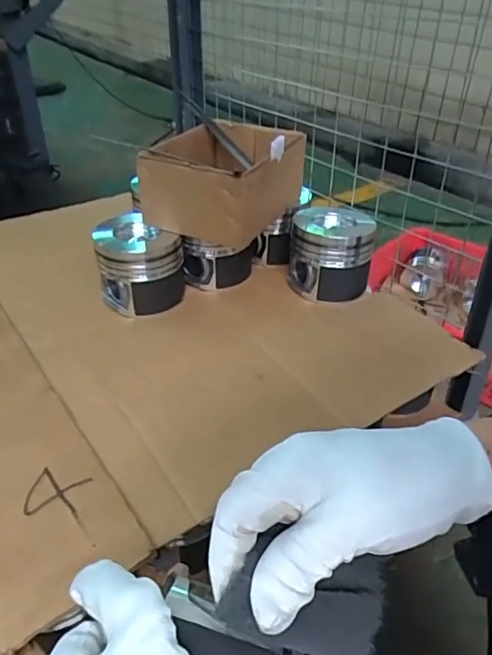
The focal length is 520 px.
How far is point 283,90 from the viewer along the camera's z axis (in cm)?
75.2

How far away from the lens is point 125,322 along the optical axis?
2.190 feet

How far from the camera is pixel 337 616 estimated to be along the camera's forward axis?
245mm

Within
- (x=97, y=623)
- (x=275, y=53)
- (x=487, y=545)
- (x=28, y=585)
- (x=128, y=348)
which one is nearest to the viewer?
(x=97, y=623)

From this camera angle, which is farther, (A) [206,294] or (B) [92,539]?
(A) [206,294]

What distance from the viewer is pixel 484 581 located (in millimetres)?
299

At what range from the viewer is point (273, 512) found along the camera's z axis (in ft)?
0.819

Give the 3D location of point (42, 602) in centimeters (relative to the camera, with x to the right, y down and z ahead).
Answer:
(-14.8, 20.1, 38.4)

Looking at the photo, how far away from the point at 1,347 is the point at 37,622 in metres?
0.338

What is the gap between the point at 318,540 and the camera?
24.0cm

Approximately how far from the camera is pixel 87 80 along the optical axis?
8.202 ft

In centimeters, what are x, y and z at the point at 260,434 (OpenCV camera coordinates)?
(1.4, 10.7, 52.2)

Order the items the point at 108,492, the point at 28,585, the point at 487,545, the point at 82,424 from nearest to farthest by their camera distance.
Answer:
the point at 487,545 < the point at 28,585 < the point at 108,492 < the point at 82,424

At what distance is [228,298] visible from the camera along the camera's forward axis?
27.35 inches

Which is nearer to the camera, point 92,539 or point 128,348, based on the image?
point 92,539

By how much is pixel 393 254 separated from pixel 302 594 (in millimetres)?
1241

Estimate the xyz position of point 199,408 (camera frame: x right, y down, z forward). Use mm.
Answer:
(-49, 84, 545)

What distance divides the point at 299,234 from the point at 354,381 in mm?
208

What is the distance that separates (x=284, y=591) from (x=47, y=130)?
2352 mm

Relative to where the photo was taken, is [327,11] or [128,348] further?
[128,348]

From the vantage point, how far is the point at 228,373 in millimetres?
582

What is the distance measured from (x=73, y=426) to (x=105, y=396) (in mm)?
55

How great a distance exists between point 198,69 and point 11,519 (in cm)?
78.2
